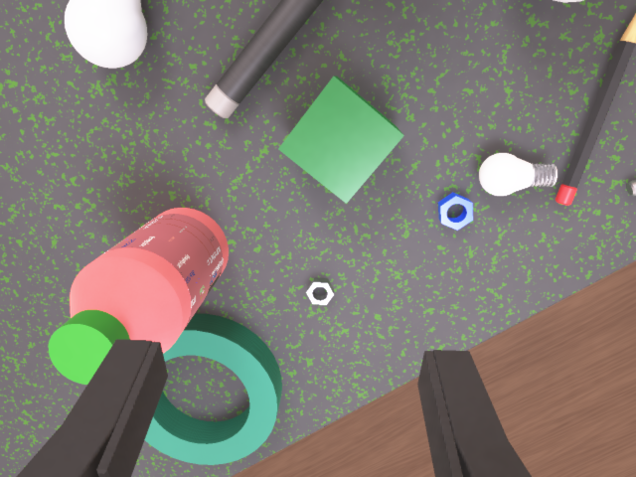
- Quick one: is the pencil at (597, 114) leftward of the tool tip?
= no
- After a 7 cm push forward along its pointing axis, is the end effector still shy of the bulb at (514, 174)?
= yes
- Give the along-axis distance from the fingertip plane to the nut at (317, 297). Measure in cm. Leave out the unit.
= 16.7
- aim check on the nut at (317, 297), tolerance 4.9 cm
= no
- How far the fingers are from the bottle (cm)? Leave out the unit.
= 12.8
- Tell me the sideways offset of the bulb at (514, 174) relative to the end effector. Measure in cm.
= right: 11.5
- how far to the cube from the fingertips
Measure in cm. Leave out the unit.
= 15.3
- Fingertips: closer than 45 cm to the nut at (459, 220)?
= yes
